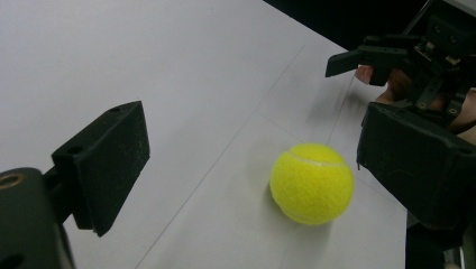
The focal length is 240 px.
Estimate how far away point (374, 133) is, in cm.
8.4
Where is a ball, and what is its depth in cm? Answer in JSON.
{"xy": [311, 183], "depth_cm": 17.7}
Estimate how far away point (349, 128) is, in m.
0.32
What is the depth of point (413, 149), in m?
0.07
